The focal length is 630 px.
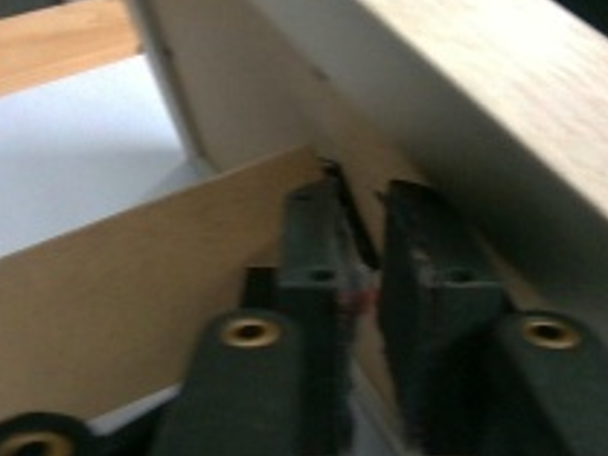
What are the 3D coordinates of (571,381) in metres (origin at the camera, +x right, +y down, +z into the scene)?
(0.025, 0.015, 0.060)

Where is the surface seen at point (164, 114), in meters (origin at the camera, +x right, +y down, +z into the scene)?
(-0.078, -0.064, 0.353)

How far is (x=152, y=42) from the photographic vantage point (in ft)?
0.807

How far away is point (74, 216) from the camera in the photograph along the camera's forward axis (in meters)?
0.288

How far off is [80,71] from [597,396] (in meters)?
0.394

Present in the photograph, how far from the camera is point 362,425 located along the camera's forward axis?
24.5cm

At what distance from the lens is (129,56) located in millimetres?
417

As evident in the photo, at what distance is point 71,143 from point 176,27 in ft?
0.424

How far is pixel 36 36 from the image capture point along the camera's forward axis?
411 mm

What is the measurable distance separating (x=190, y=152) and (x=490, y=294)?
26.1 cm

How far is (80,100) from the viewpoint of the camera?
0.346m

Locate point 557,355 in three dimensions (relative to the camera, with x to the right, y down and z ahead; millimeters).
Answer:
(25, 13, 64)

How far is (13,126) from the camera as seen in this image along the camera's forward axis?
1.050 feet

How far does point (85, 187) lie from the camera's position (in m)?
0.302

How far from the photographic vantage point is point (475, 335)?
74mm
